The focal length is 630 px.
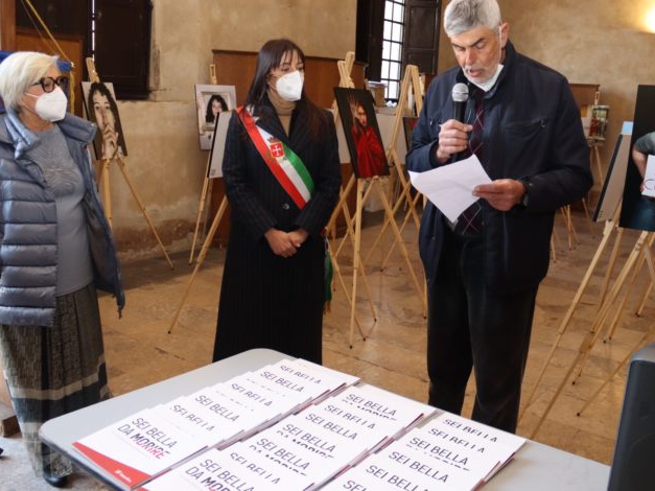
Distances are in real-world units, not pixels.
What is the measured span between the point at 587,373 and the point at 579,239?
4564mm

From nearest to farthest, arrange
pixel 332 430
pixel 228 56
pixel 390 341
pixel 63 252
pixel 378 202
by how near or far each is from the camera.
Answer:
1. pixel 332 430
2. pixel 63 252
3. pixel 390 341
4. pixel 228 56
5. pixel 378 202

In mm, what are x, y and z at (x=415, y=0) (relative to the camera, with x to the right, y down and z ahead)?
(1549, -4325, 11168)

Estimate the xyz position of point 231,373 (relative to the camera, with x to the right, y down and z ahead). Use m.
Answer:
(-0.22, 0.29, 1.42)

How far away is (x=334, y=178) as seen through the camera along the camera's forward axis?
2729 millimetres

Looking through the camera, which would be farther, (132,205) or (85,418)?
(132,205)

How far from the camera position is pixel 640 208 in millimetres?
2511

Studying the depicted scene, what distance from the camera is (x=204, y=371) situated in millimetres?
1427

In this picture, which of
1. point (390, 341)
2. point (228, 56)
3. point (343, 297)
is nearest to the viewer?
point (390, 341)

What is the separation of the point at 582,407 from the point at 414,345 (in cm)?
114

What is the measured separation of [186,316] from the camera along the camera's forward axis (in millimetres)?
4461

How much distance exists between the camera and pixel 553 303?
5.16 metres

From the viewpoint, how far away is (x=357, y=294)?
5232 millimetres

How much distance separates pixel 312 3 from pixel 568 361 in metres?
5.26

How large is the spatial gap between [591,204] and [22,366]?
33.2 feet

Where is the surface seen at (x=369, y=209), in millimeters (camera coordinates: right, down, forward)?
(607, -525, 9200)

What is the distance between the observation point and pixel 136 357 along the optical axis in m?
3.71

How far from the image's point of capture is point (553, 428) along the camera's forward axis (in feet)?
10.2

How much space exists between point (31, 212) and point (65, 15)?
3.71 meters

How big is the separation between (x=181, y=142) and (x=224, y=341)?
3830 mm

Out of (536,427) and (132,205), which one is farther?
(132,205)

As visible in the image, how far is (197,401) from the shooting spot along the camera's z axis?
123 centimetres
